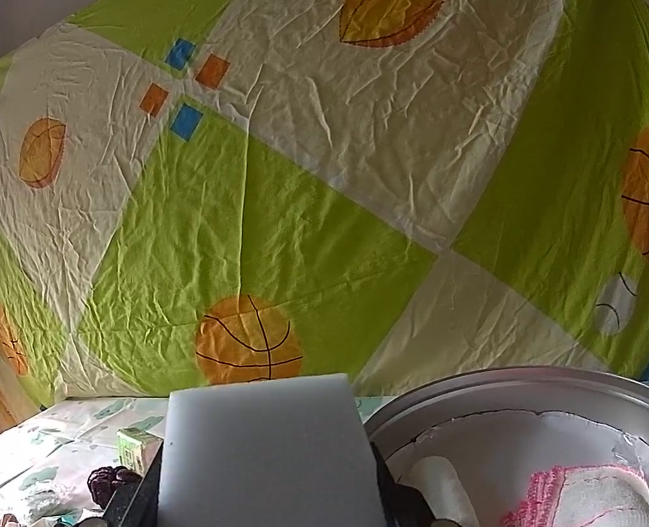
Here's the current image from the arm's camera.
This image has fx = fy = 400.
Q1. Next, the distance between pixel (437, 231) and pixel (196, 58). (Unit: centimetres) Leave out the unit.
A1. 35.5

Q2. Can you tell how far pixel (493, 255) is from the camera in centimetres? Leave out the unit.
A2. 41.2

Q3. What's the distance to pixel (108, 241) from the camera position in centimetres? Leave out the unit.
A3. 50.5

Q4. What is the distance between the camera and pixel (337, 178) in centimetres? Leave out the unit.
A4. 41.9

